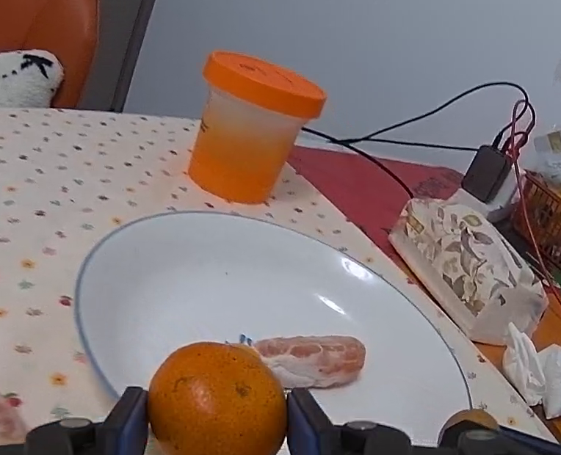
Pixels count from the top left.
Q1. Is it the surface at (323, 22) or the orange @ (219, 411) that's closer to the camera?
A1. orange @ (219, 411)

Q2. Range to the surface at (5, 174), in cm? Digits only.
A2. 35.5

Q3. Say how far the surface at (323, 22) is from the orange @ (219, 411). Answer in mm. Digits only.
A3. 1167

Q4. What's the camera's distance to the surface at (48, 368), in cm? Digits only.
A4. 22.6

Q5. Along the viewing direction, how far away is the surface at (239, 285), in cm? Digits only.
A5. 32.2

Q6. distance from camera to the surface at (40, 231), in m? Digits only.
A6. 0.310

